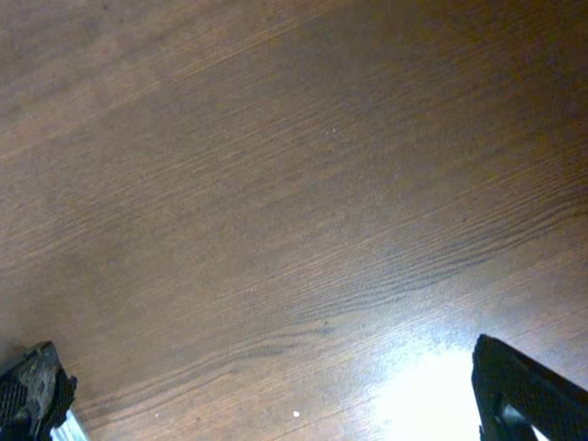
Estimate depth: pixel (153, 354). I need it in cm. Roughly is fine. -> 36 centimetres
camera to pixel (417, 101) distance pls
I need it in cm. Roughly is fine. -> 39 centimetres
How long would a straight line from pixel (403, 25) to pixel (500, 109) be? I need it in cm. Roughly is fine. -> 12 centimetres
How far is pixel (385, 38) from me, looking through this camera? I need it in cm. Roughly is fine. -> 38 centimetres
Please tell me the depth of pixel (403, 25) as seen from the camera. I need it in cm. Roughly is fine. -> 38 centimetres
How much distance lies between pixel (153, 354) and pixel (385, 38), point to point? I need it in cm. Roughly is fine. -> 37 centimetres
depth of pixel (314, 64)
I need it in cm. Roughly is fine. -> 38 centimetres
